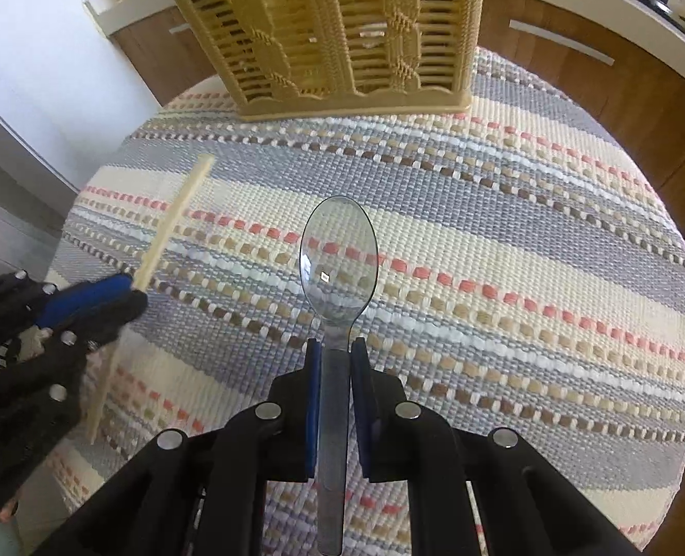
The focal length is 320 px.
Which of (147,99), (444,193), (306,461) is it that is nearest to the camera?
(306,461)

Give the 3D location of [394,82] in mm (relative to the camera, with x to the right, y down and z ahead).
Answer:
(36, -131, 181)

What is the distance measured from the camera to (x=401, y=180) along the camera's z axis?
188mm

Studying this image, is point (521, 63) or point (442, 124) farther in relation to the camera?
point (521, 63)

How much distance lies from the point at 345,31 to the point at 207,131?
0.151 m

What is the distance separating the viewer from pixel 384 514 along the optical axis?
13.0 cm

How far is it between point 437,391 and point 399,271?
6.7 cm

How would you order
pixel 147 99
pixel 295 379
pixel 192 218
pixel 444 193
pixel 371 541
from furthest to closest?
pixel 147 99, pixel 192 218, pixel 444 193, pixel 371 541, pixel 295 379

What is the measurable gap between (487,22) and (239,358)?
0.415m

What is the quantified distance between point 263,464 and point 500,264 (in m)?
0.154

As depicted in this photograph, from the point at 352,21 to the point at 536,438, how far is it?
0.252 meters

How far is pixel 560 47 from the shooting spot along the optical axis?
232mm

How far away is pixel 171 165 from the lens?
229 mm

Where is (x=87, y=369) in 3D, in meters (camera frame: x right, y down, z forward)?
(-0.203, 0.074, 0.184)

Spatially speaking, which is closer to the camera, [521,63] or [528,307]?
[528,307]

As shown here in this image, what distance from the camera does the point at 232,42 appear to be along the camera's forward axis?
155mm

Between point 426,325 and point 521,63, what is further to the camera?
point 521,63

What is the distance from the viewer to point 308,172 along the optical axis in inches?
7.91

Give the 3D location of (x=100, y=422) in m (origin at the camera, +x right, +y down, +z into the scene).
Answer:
(-0.179, 0.109, 0.166)

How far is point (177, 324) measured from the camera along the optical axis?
18.1cm

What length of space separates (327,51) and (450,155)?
10.4cm

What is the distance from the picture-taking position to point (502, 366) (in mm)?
145

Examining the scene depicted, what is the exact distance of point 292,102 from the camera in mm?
207
